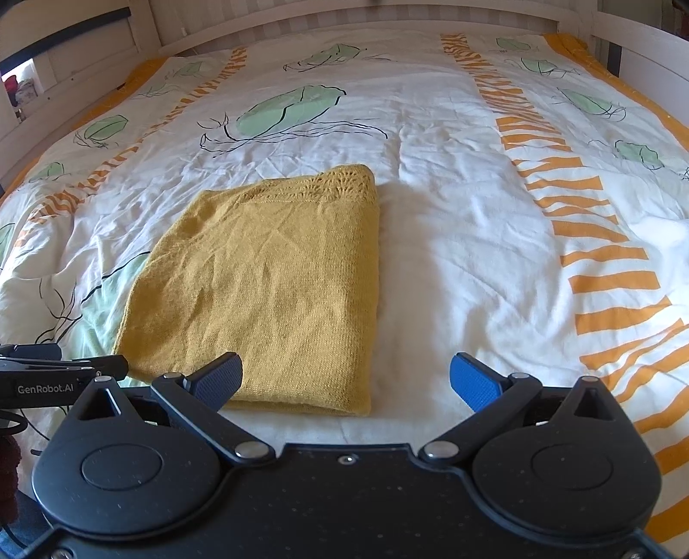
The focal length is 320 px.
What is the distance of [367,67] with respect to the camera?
0.68 meters

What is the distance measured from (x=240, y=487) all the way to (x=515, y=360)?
0.18 metres

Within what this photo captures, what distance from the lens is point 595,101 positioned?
1.515 feet

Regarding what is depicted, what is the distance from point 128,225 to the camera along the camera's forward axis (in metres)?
0.37

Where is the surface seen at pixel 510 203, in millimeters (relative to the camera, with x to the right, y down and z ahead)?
(152, -74, 270)

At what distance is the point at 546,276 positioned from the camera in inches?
8.31

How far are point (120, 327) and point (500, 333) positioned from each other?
0.889ft

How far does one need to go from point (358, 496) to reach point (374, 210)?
9.08 inches

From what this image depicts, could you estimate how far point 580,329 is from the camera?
0.18 metres

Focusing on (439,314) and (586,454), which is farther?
(439,314)

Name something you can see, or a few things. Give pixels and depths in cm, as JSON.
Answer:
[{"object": "wrinkled white duvet", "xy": [452, 240], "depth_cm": 24.6}]

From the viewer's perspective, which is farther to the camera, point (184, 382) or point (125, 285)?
point (125, 285)

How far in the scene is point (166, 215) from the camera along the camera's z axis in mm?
365

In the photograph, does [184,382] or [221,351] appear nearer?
[184,382]

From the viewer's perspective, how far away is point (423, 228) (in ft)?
0.86

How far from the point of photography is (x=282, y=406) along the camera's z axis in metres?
0.17

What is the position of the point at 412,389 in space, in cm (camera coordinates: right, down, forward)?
(3.7, 6.2, 17.7)

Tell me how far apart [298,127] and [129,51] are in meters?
1.24
